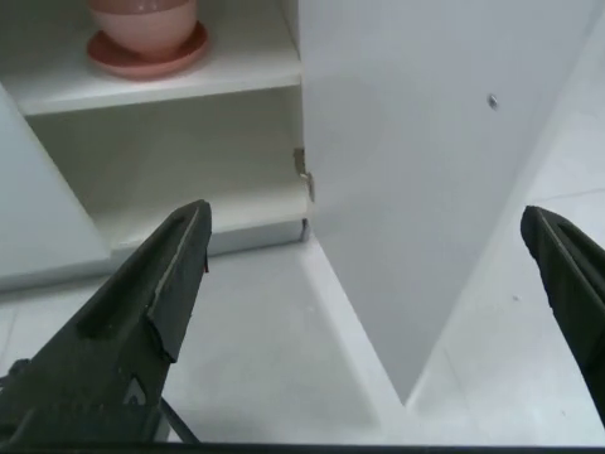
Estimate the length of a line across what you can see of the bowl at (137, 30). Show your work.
True span ~ 11.6 cm
Edge pixels: (102, 30), (193, 30)
Apparent span = 193 - 102 = 91 px
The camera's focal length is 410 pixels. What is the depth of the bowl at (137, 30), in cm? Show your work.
Depth = focal length * true span / apparent span = 410 * 11.6 / 91 = 52.3 cm
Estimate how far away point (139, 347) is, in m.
0.080
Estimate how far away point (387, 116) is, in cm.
38.5
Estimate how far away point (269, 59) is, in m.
0.612
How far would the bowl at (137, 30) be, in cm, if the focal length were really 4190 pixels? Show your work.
Depth = focal length * true span / apparent span = 4190 * 11.6 / 91 = 534.1 cm
